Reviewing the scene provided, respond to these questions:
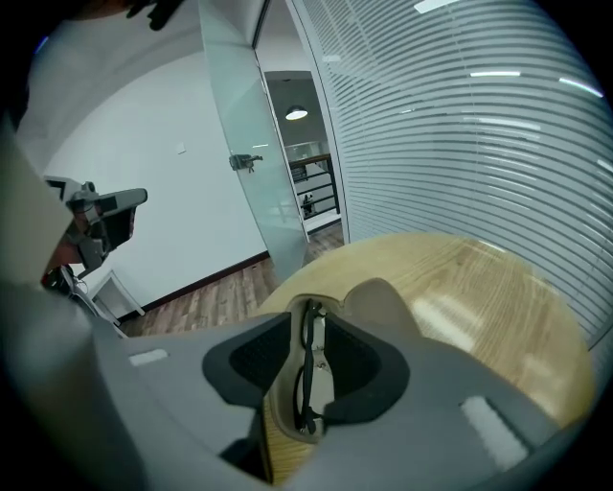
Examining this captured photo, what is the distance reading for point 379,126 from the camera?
38.0 cm

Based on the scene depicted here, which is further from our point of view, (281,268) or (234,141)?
(281,268)

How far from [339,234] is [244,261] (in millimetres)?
1250

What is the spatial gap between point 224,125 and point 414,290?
2.893ft

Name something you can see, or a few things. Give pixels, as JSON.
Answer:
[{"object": "glasses", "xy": [303, 384]}, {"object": "case", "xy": [383, 301]}]

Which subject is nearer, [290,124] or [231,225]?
[231,225]

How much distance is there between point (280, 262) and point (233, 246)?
861 mm

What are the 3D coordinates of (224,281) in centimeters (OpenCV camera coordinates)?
(-96.7, 44.8, 152.1)

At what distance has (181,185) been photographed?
108.1cm

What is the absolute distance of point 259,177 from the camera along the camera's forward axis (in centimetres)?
80.5

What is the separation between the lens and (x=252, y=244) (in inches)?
63.01

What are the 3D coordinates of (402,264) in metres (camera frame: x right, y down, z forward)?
(0.177, 0.040, 0.240)

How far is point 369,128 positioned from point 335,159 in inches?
9.29

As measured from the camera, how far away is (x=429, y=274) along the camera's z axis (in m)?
0.202

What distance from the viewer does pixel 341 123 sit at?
501 millimetres

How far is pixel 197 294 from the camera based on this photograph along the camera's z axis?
1.414 m

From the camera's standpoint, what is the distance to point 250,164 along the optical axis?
68.3 cm

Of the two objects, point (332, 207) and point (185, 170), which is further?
point (332, 207)
